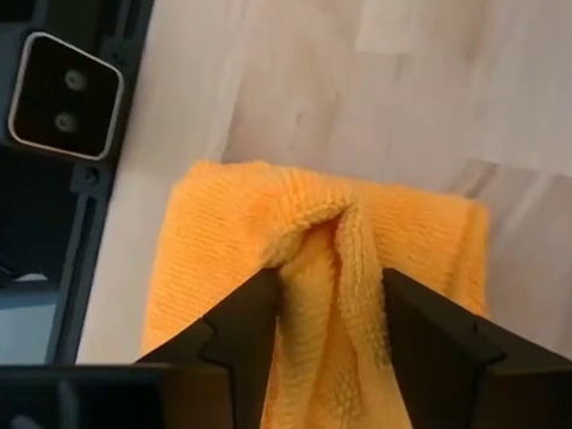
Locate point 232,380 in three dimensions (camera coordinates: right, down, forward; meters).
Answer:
(-0.009, 0.028, 0.065)

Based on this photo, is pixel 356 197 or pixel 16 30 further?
pixel 16 30

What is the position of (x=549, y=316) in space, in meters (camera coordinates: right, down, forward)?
(0.085, 0.033, 0.122)

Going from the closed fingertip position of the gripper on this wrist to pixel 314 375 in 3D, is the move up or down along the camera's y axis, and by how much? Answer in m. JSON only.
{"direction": "down", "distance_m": 0.025}

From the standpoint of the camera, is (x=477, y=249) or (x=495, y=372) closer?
(x=495, y=372)

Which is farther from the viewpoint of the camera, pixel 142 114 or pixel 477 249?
pixel 142 114

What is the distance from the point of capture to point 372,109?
14.6 cm

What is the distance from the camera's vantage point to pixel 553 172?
0.405ft

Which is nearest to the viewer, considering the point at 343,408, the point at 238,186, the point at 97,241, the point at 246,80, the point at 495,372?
the point at 495,372

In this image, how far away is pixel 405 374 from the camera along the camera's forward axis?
0.09 meters

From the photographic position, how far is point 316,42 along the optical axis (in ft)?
0.51

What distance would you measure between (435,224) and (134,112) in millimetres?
147

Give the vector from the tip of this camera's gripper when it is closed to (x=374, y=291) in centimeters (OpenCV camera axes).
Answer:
(1.1, 0.1, -0.5)

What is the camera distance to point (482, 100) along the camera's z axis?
132mm

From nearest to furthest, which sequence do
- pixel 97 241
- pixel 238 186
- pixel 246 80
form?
pixel 238 186 < pixel 246 80 < pixel 97 241

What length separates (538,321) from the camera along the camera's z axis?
12.3cm

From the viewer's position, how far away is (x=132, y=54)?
0.18 meters

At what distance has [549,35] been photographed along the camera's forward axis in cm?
12.6

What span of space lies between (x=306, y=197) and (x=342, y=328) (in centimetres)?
3.8

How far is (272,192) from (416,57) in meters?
0.07

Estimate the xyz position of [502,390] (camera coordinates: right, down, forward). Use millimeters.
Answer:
(32, 26, 56)

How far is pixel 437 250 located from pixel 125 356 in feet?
0.49

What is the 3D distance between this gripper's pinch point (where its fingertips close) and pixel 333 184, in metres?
0.03

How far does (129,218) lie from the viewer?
7.29 inches

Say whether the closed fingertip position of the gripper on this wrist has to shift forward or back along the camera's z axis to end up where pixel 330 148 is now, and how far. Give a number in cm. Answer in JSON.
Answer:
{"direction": "forward", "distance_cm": 4.2}

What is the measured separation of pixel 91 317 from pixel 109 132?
90mm

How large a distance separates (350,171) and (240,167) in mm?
43
